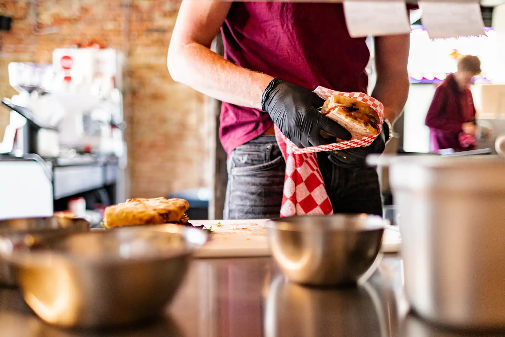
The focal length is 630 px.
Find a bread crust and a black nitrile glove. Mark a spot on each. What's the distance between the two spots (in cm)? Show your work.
Bread crust: pixel (144, 212), depth ≈ 104.6 cm
Black nitrile glove: pixel (299, 114), depth ≈ 115.3 cm
Offset in the image plane ≈ 31.5 cm
Depth offset = 115.3 − 104.6 = 10.7 cm
Total distance = √(offset in the image plane² + depth offset²) = √(31.5² + 10.7²) = 33.3 cm
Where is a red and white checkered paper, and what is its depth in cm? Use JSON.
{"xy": [307, 165], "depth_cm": 134.8}
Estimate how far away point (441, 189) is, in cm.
69.5
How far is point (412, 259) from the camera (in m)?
0.723
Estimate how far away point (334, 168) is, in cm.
140.2
